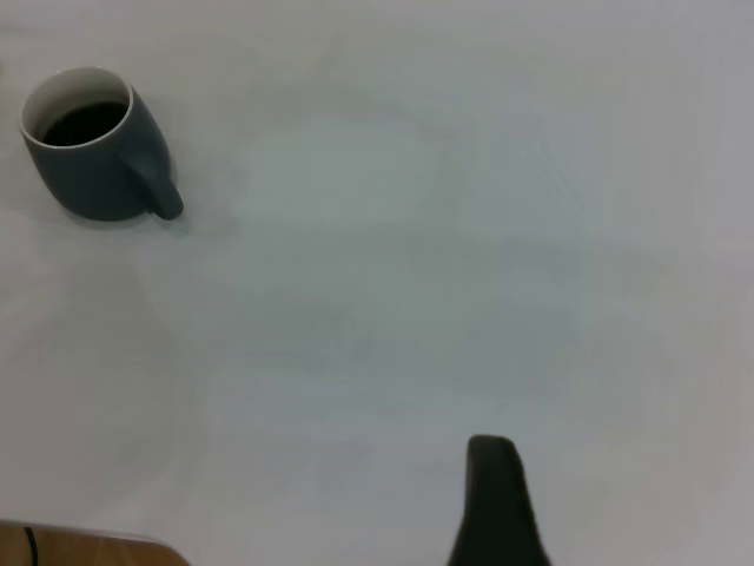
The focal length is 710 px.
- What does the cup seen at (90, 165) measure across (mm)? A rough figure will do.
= 97
